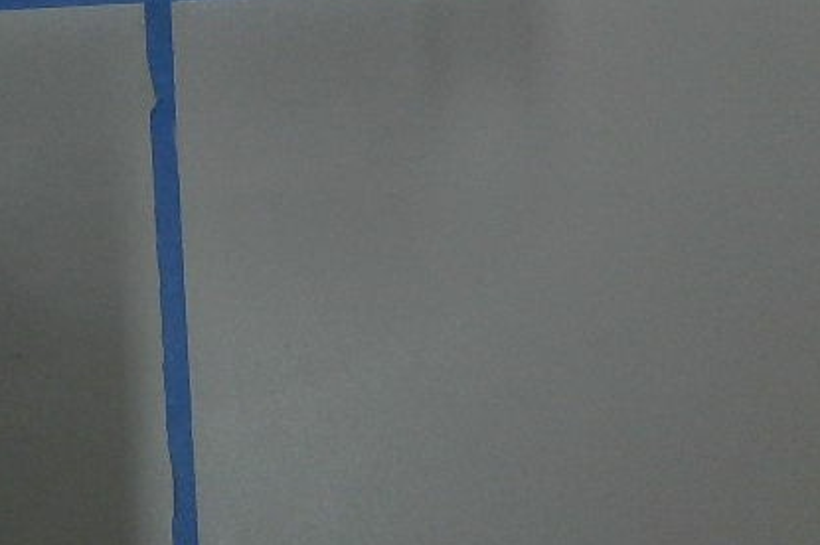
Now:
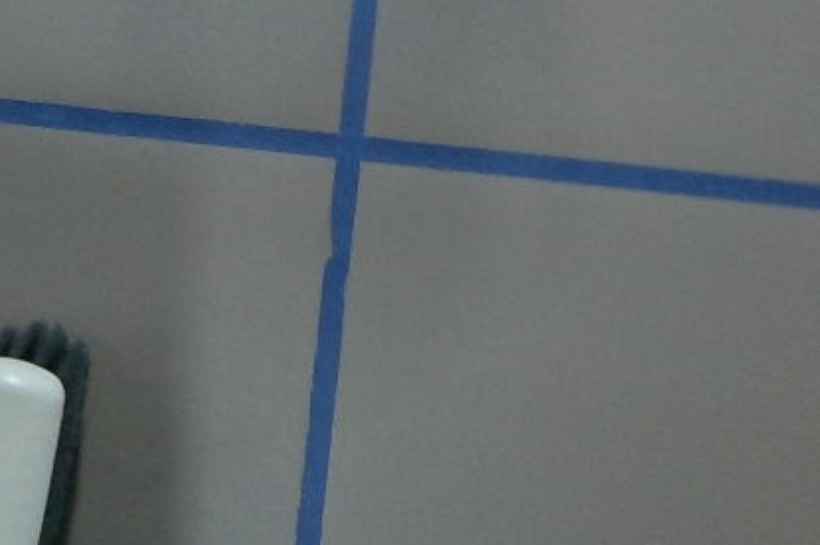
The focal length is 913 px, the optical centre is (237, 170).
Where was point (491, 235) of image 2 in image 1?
[316, 57]
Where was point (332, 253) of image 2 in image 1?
[157, 101]
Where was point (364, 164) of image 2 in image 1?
[176, 3]
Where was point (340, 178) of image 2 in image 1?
[152, 21]
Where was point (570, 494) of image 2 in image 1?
[434, 309]
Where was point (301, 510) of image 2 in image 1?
[166, 366]
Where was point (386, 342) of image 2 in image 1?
[225, 183]
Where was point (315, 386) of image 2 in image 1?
[160, 239]
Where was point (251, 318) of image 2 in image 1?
[85, 180]
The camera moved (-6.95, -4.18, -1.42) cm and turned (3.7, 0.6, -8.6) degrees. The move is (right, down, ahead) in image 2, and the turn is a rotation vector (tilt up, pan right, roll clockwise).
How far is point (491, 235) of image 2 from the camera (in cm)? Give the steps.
Same point in image 1: (316, 57)
Lens distortion: small
Corrected for the turn = (316, 57) rotated by (-3.7, -0.6, 8.6) degrees = (318, 129)
Shift in x = 318 - 491 = -173 px
Pixels from centre = 318 - 237 = 81 px
Depth = (focal length * move right - pixels from centre * move ahead) / shift = (913 * (-6.95) - 81 * (-1.42)) / (-173) = (-6345.35 - (-115.02)) / (-173) = -6230.33 / (-173) = 36.0 cm
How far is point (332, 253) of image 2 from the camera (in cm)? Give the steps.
Same point in image 1: (157, 101)
Lens distortion: small
Corrected for the turn = (157, 101) rotated by (-3.7, -0.6, 8.6) degrees = (154, 148)
Shift in x = 154 - 332 = -178 px
Pixels from centre = 154 - 237 = -83 px
Depth = (focal length * move right - pixels from centre * move ahead) / shift = (913 * (-6.95) - (-83) * (-1.42)) / (-178) = (-6345.35 - 117.86) / (-178) = -6463.21 / (-178) = 36.3 cm
